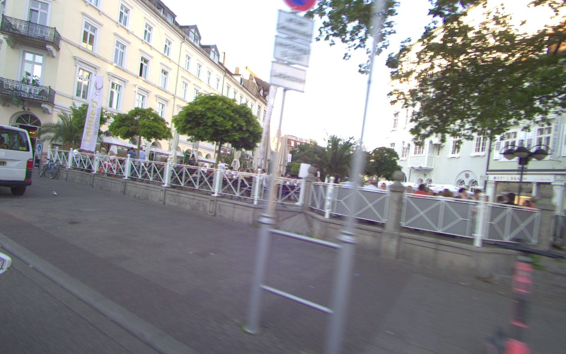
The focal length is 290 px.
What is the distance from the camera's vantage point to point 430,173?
30.2 metres

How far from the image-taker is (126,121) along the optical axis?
13045 millimetres

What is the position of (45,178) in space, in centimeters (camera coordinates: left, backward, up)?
(1169, -1423, 30)

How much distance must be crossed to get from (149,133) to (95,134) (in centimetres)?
353

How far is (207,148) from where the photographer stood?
133ft

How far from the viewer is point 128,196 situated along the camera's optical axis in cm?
1125

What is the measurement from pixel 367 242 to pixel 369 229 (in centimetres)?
28

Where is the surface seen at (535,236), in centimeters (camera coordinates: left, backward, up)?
(-503, -583, -99)

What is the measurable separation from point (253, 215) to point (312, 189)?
1.87m

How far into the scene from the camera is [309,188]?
28.1 ft

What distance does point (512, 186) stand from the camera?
76.1 ft

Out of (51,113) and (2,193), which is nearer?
(2,193)

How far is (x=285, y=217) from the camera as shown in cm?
843

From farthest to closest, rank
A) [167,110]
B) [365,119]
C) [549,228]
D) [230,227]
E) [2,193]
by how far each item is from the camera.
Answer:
[167,110]
[2,193]
[230,227]
[549,228]
[365,119]

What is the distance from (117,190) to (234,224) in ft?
21.5

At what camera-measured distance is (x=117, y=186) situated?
11.8m

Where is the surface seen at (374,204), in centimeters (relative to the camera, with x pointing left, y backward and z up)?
(-205, -661, -43)

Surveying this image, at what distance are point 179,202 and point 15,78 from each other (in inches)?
764

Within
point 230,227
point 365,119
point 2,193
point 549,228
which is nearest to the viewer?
point 365,119

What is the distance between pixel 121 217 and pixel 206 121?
3.91 meters

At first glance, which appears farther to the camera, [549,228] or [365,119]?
[549,228]

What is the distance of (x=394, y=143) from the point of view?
122ft

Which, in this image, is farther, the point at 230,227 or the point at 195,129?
the point at 195,129
